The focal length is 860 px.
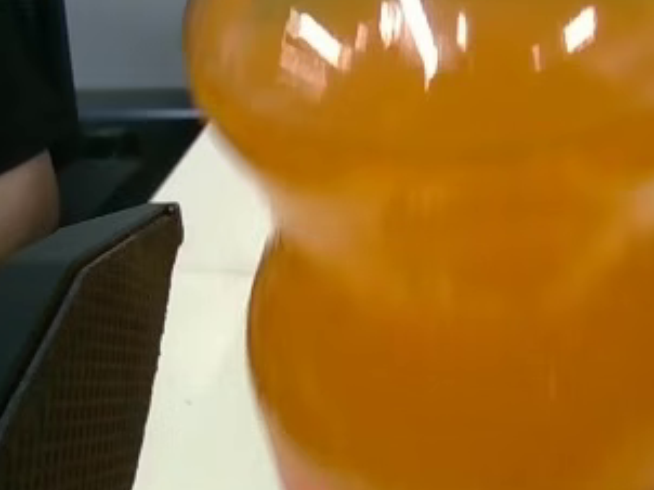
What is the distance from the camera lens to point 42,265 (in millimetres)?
78

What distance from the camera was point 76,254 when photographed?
0.259 ft

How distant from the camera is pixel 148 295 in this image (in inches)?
3.62

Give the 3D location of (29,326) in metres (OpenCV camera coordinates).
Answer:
(-0.023, 0.006, 0.070)

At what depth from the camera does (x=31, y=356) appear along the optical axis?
0.224 feet

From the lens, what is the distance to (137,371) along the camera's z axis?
8.9cm

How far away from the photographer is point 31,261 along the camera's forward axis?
0.080 metres

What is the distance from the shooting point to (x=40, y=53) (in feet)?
2.499

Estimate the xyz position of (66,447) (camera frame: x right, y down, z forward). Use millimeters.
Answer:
(-21, 16, 71)

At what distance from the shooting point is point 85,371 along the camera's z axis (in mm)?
75

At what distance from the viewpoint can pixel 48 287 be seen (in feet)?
0.243

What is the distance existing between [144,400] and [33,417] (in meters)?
0.025

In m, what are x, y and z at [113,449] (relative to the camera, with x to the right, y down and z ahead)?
(-0.019, 0.018, 0.081)
